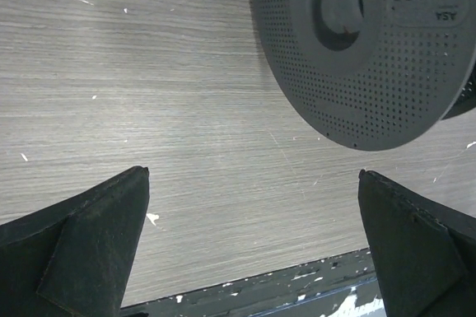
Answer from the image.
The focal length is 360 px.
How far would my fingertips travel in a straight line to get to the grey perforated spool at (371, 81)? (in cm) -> Around 12.2cm to the grey perforated spool at (371, 81).
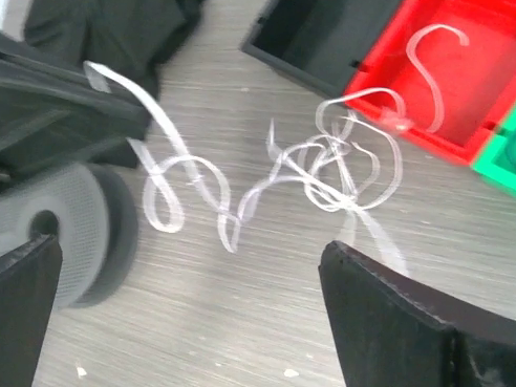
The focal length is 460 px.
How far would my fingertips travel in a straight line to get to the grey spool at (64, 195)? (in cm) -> Around 44.0cm to the grey spool at (64, 195).
